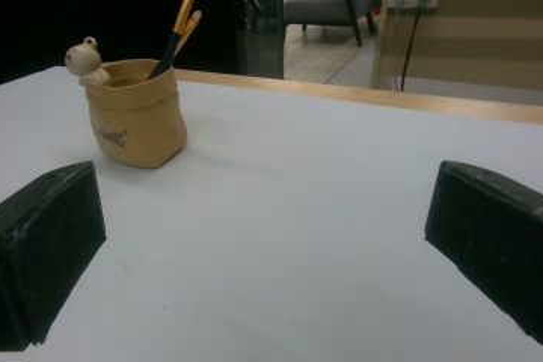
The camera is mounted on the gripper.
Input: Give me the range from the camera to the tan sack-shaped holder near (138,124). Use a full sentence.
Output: From where the picture was taken, the tan sack-shaped holder near (138,124) is about 26.8 cm away.
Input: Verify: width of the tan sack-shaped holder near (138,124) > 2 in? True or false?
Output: True
